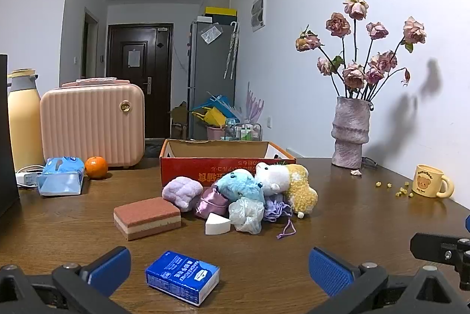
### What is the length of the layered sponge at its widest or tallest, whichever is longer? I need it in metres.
0.110

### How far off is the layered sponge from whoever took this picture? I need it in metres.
0.427

